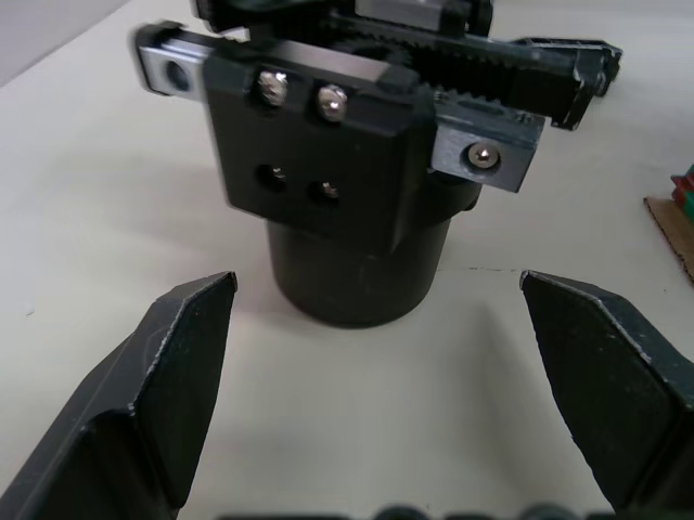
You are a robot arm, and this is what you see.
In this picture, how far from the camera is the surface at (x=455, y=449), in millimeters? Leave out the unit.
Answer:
89
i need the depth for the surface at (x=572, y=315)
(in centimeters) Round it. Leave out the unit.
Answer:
8
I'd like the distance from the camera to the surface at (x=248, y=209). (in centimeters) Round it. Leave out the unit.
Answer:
8
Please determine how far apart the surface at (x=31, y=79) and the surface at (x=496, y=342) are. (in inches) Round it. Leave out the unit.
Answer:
10
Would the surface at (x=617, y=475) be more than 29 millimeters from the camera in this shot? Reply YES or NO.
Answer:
YES
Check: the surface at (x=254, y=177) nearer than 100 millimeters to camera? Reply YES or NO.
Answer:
YES
